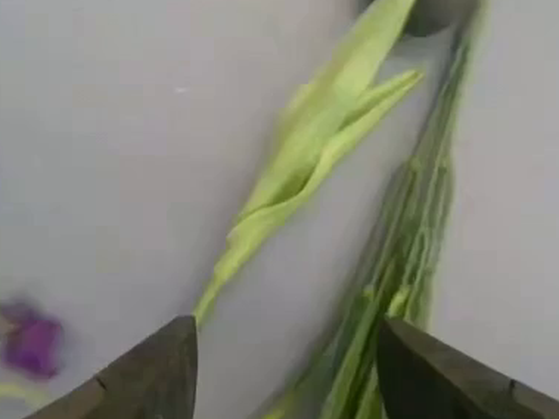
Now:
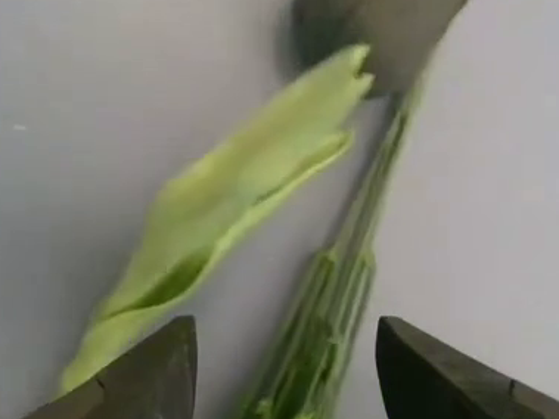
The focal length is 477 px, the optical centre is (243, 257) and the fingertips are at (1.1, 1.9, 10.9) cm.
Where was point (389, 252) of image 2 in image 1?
[466, 158]
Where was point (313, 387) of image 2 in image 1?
[406, 275]
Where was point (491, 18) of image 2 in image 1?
out of view
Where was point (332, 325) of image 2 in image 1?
[420, 221]
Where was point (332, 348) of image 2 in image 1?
[422, 240]
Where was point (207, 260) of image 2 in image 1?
[315, 167]
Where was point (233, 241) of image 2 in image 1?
[332, 158]
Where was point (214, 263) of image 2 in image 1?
[320, 167]
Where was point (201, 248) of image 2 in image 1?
[310, 157]
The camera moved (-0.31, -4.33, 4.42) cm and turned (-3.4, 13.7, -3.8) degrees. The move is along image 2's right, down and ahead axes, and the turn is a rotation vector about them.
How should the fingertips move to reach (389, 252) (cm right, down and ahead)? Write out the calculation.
Same point in image 1: (466, 158)
Lens distortion: small
Corrected for the turn = (466, 158) rotated by (3.4, -13.7, 3.8) degrees = (347, 147)
Disparity in y = 147 - 252 = -105 px
Pixels from centre = 147 - 257 = -110 px
Depth = (focal length * move down - pixels from centre * move ahead) / disparity = (477 * (-4.33) - (-110) * 4.42) / (-105) = (-2065.41 - (-486.2)) / (-105) = -1579.21 / (-105) = 15.0 cm
Right of the camera = (x - centre x) * depth / focal length = (389 - 243) * 15.0 / 477 = 4.6 cm
Down from the camera = (y - centre y) * depth / focal length = (252 - 257) * 15.0 / 477 = -0.2 cm
From the fingertips = (right, down, depth) - fingertips = (4.6, -0.2, 15.0) - (1.1, 1.9, 10.9) = (3.5, -2.1, 4.1) cm
Between the fingers? no
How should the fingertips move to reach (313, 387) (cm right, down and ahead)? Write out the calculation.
Same point in image 1: (406, 275)
Lens distortion: small
Corrected for the turn = (406, 275) rotated by (3.4, -13.7, 3.8) degrees = (286, 253)
Disparity in y = 253 - 387 = -134 px
Pixels from centre = 253 - 257 = -4 px
Depth = (focal length * move down - pixels from centre * move ahead) / disparity = (477 * (-4.33) - (-4) * 4.42) / (-134) = (-2065.41 - (-17.68)) / (-134) = -2047.73 / (-134) = 15.3 cm
Right of the camera = (x - centre x) * depth / focal length = (313 - 243) * 15.3 / 477 = 2.2 cm
Down from the camera = (y - centre y) * depth / focal length = (387 - 257) * 15.3 / 477 = 4.2 cm
From the fingertips = (right, down, depth) - fingertips = (2.2, 4.2, 15.3) - (1.1, 1.9, 10.9) = (1.1, 2.3, 4.4) cm
Between the fingers? no
